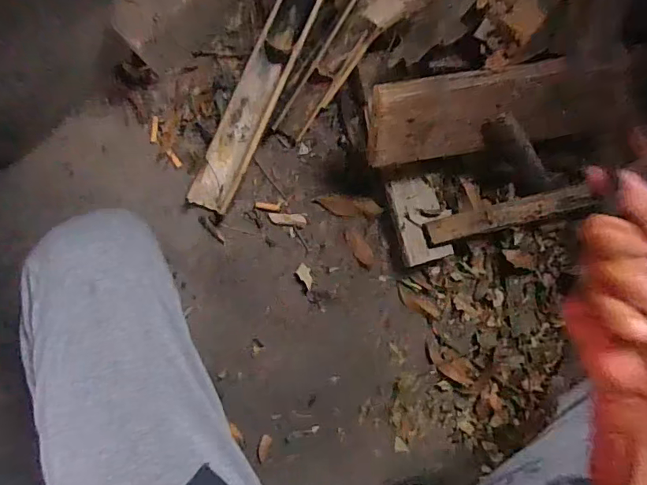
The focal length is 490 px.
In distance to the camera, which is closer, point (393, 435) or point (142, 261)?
point (142, 261)

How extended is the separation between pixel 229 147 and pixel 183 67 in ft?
0.403

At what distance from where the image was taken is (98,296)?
0.397 m

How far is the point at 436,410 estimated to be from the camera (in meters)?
0.703

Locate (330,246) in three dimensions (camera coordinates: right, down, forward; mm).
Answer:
(8, 6, 680)

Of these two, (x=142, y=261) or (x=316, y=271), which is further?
(x=316, y=271)

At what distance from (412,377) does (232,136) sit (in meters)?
0.418

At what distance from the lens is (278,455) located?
66.9 centimetres

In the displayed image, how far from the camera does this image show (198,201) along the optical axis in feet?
2.148

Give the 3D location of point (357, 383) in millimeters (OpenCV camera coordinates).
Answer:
(46, 201, 690)

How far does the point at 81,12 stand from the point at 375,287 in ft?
1.706

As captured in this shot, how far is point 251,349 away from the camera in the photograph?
67.5 centimetres

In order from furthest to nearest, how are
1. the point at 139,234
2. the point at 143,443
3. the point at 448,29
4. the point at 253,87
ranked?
the point at 253,87 → the point at 448,29 → the point at 139,234 → the point at 143,443

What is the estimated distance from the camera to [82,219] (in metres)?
0.410

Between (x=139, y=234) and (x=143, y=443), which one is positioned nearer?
(x=143, y=443)

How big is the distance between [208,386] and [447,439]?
40.2 cm

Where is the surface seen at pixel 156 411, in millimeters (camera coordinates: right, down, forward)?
(-146, 148, 413)

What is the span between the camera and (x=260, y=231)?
26.38 inches

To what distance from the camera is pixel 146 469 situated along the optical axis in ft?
1.302

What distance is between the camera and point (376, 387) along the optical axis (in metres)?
0.693

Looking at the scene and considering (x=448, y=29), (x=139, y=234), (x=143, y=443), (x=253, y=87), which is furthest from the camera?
(x=253, y=87)

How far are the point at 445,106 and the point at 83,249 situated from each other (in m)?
0.401

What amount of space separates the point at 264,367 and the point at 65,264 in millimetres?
348
